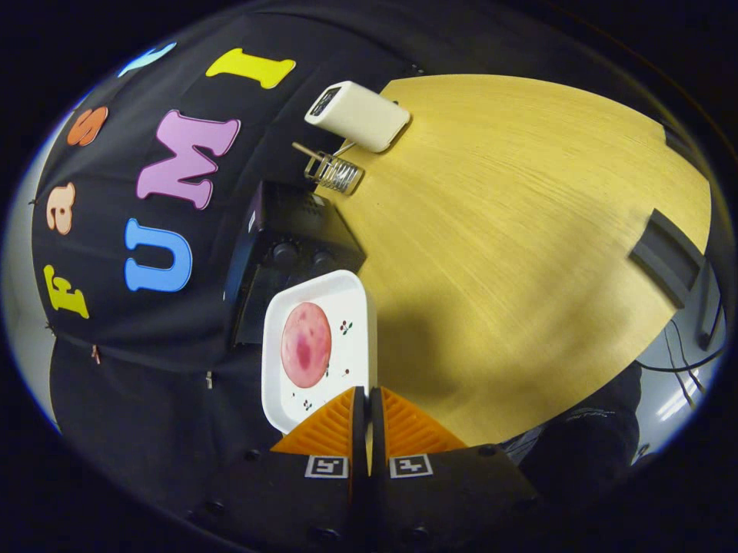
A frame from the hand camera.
Pixel 197,192 vs pixel 463,243: is the first one farther from the camera?
Yep
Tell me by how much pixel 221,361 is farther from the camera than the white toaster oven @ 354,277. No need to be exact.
Not in the image
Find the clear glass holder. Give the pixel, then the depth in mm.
Clear glass holder not visible
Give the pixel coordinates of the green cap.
Not in view
Give the depth of the black toaster oven @ 293,246 relative to the camera. No need to be exact.
339 millimetres
